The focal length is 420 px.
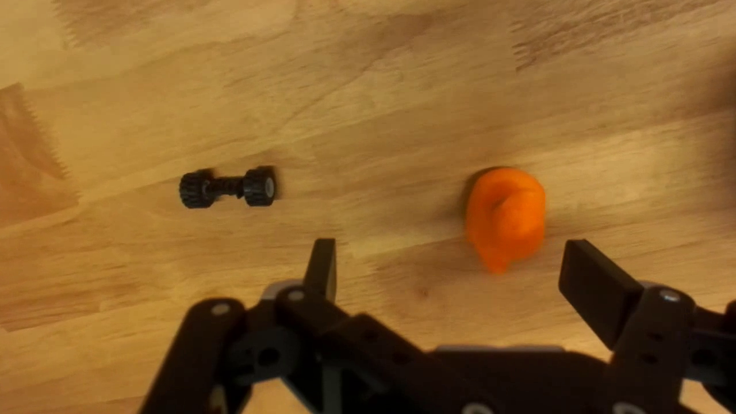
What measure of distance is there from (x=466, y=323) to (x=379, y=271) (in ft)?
0.21

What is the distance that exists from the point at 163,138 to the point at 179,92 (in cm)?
3.0

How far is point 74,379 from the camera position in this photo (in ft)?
1.12

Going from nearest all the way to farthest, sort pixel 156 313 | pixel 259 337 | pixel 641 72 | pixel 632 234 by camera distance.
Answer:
pixel 259 337 < pixel 641 72 < pixel 632 234 < pixel 156 313

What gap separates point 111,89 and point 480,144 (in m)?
0.21

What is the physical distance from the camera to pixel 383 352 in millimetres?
86

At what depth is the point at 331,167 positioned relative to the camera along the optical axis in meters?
0.24

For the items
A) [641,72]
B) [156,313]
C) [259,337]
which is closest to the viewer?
[259,337]

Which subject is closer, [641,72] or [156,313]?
[641,72]

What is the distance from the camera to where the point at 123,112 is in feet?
0.81

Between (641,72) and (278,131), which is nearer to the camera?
(641,72)

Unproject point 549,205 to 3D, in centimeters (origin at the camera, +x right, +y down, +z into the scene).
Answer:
(9.6, -0.2, 22.5)

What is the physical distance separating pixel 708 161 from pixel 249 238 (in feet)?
0.82

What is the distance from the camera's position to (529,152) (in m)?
0.22

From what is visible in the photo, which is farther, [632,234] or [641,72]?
[632,234]

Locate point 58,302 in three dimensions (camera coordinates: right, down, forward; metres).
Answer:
(-0.230, 0.069, 0.312)

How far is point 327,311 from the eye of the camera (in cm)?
10.7

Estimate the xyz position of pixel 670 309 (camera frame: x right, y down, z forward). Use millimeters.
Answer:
(77, 26, 109)

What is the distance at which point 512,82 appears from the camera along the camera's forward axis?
20.5cm

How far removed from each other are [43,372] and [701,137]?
478 mm

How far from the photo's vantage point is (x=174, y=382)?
8.3 centimetres

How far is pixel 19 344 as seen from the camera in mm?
336

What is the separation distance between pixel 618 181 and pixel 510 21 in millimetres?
97
